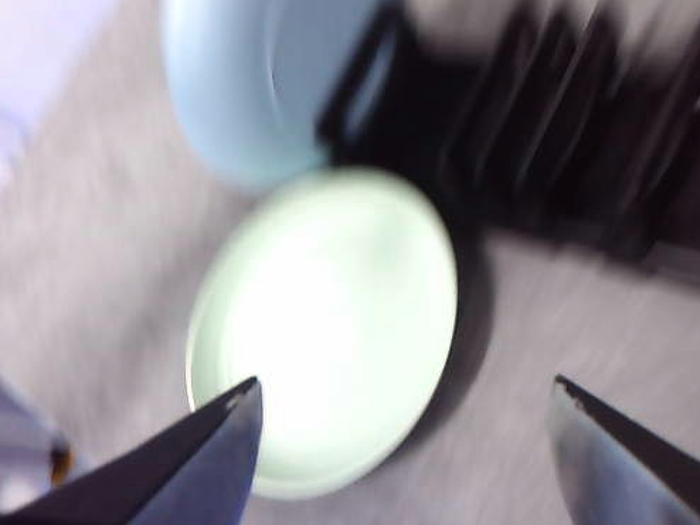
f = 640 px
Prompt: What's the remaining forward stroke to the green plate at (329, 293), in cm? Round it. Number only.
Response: 28

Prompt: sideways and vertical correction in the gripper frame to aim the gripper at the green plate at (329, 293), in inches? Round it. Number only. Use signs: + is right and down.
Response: [-2, 4]

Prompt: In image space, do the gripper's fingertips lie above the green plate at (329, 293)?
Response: no

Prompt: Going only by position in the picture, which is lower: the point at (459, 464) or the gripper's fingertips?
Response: the point at (459, 464)

